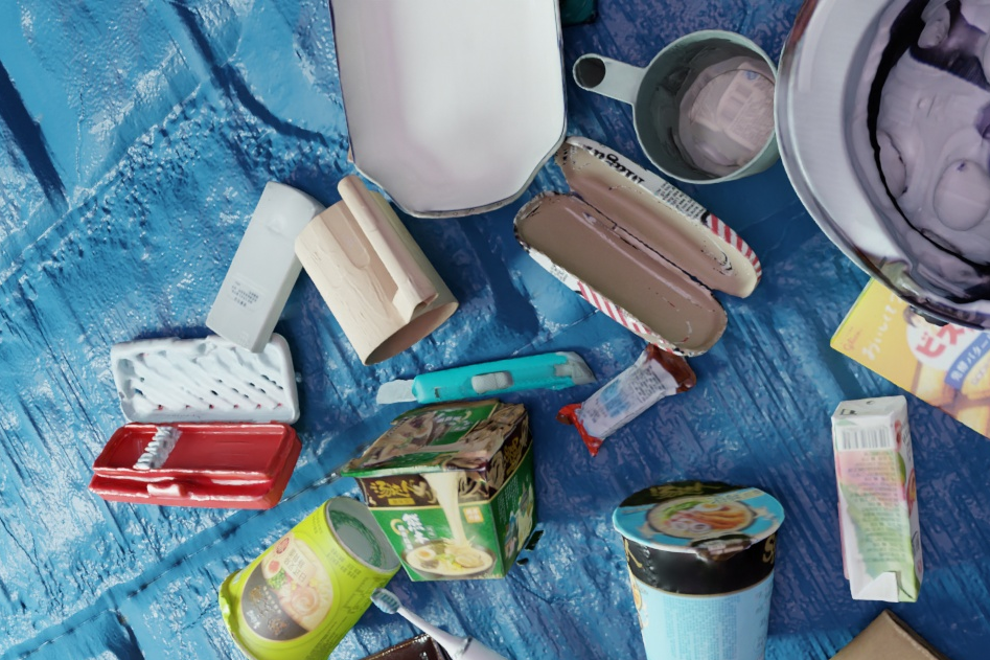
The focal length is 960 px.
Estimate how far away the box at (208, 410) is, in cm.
83.0
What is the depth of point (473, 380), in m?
0.73
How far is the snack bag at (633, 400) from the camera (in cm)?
68.2
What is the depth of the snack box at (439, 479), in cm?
71.2
